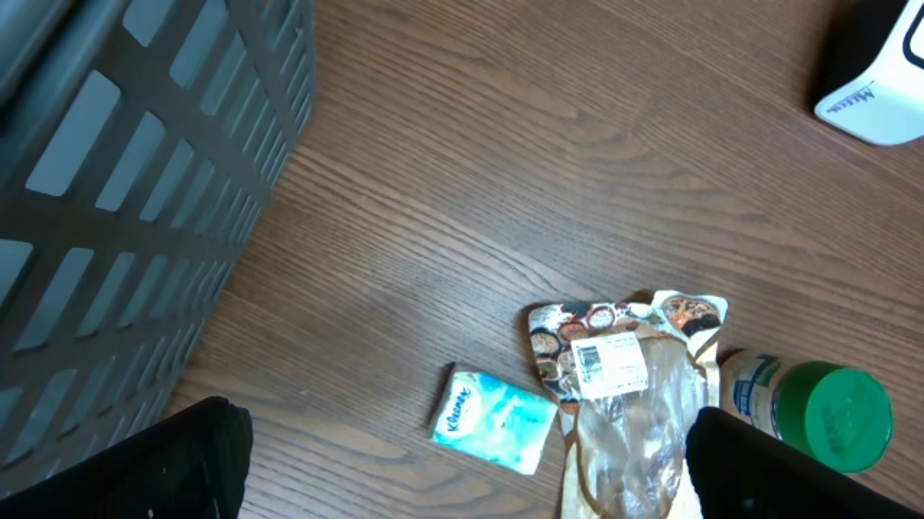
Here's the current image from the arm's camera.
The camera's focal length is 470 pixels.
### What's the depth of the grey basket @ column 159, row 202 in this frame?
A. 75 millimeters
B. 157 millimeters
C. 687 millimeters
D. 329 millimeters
B

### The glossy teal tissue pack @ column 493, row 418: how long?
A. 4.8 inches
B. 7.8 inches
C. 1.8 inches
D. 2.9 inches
D

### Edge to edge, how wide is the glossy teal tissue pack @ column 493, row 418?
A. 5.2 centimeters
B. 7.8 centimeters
A

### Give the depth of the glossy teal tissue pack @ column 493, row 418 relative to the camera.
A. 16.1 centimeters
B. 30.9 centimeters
B

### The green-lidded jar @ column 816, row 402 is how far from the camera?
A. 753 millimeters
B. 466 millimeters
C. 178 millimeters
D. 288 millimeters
D

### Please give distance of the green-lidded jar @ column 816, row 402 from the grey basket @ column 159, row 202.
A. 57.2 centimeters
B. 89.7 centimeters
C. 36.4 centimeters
C

